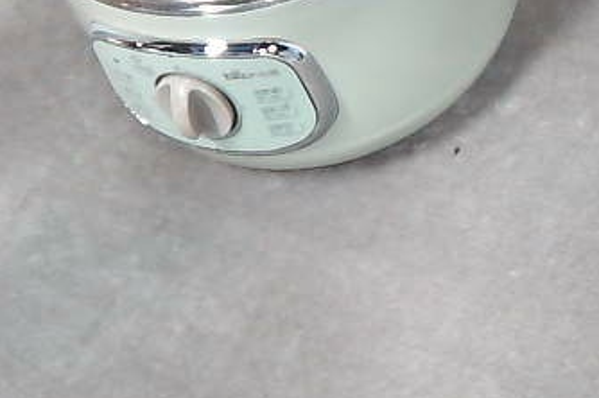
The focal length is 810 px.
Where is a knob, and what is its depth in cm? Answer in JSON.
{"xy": [199, 110], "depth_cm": 38.1}
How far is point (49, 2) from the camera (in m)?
0.562
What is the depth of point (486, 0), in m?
0.404
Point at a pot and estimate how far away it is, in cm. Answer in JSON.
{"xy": [268, 63], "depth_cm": 35.6}
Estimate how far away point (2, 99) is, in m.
0.527
